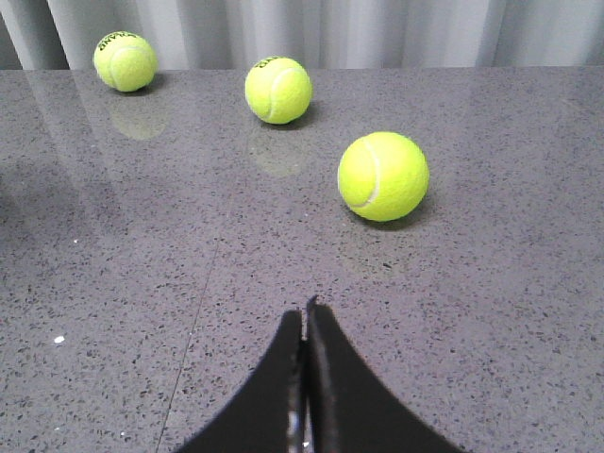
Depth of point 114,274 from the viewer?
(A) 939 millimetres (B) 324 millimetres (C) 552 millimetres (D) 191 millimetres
B

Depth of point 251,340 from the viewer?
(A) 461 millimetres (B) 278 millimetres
B

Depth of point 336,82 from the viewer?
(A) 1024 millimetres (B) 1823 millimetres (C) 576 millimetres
C

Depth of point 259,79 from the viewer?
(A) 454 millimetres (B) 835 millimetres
A

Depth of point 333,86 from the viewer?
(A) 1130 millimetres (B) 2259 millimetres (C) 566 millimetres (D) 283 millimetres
C

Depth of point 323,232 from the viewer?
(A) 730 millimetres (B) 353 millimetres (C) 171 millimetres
B

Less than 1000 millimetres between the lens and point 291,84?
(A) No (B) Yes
B

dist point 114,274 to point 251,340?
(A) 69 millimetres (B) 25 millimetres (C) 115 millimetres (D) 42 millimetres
C

